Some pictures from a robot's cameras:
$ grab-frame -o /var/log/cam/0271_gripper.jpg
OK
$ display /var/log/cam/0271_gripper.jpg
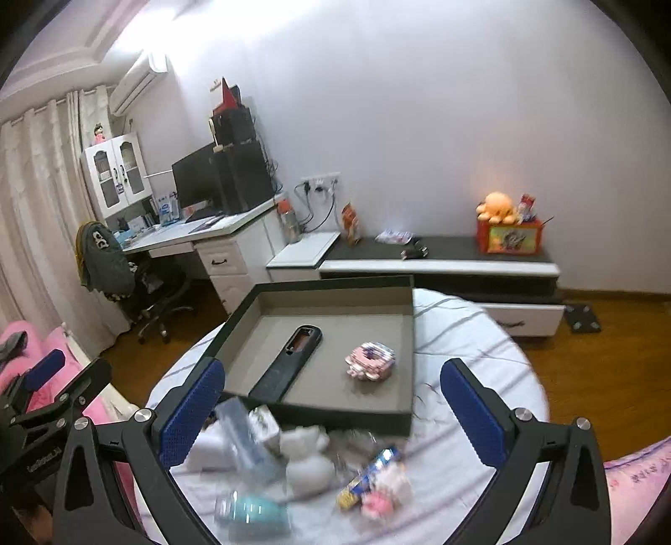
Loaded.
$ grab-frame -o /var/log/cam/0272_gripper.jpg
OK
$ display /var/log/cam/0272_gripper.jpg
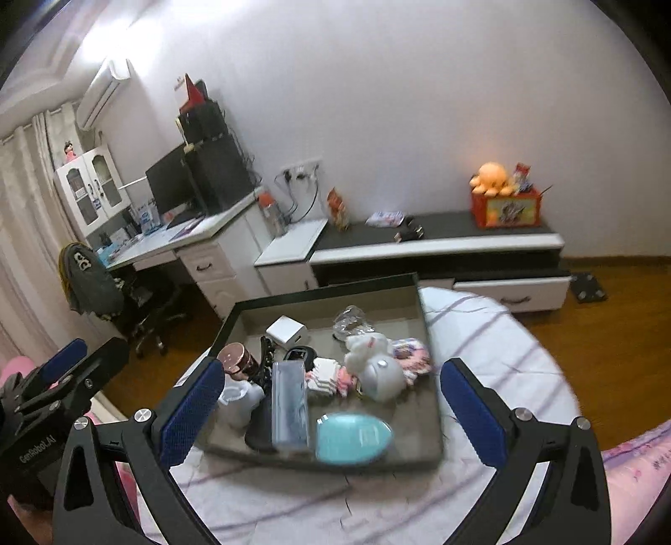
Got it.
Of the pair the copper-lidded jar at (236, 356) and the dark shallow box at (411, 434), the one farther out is the copper-lidded jar.
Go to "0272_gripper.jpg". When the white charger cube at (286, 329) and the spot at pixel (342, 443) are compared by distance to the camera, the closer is the spot at pixel (342, 443).
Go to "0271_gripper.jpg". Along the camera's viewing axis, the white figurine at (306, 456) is 8.0 inches out.
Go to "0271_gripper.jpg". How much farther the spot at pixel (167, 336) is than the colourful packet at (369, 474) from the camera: 58.2 inches.
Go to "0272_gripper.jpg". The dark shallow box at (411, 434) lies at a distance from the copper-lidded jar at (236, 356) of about 8.7 inches.
